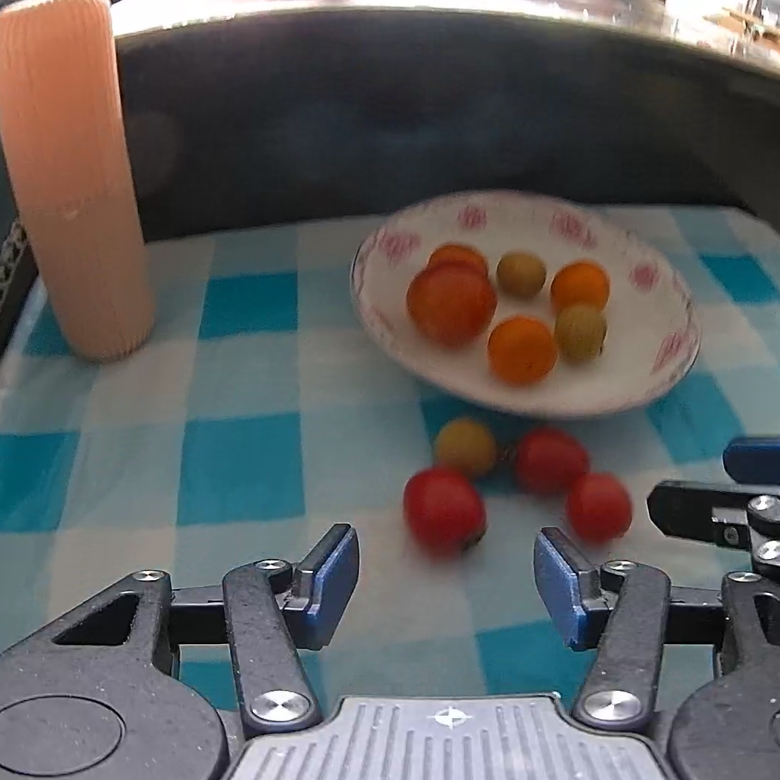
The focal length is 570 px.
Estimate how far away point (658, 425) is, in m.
0.273
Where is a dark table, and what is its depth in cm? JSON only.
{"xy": [489, 81], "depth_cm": 30.6}
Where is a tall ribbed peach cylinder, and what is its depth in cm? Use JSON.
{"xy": [67, 173], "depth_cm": 18.5}
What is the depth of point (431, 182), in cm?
36.0
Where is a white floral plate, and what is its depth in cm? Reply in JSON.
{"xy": [669, 360], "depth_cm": 26.7}
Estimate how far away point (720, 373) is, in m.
0.302
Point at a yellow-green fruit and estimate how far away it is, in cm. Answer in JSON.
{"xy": [465, 446], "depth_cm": 23.2}
